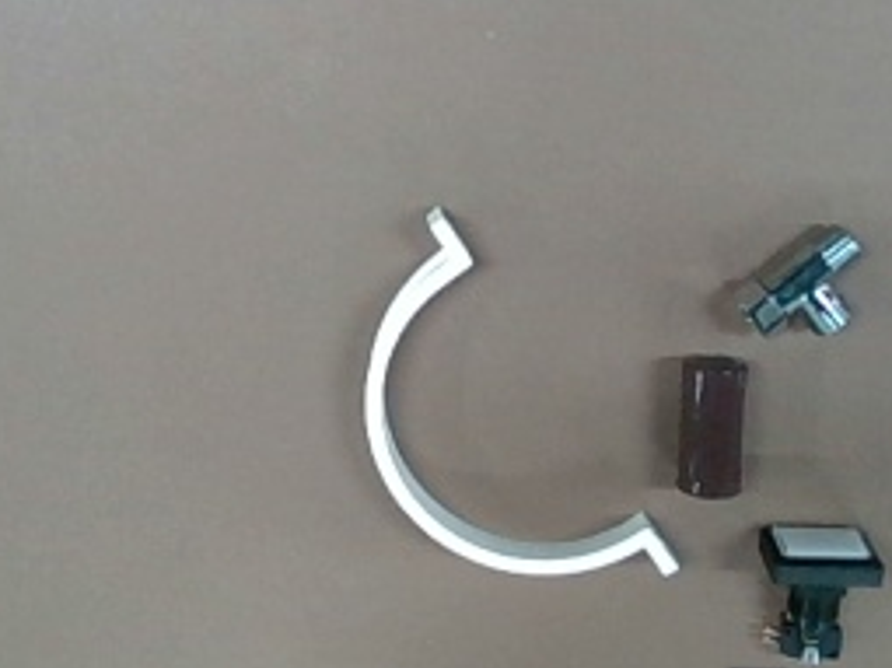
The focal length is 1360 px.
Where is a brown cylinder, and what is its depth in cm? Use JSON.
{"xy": [715, 379], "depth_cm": 60.7}
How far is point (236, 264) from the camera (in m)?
0.632
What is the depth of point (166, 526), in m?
0.652
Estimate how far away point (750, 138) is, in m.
0.617
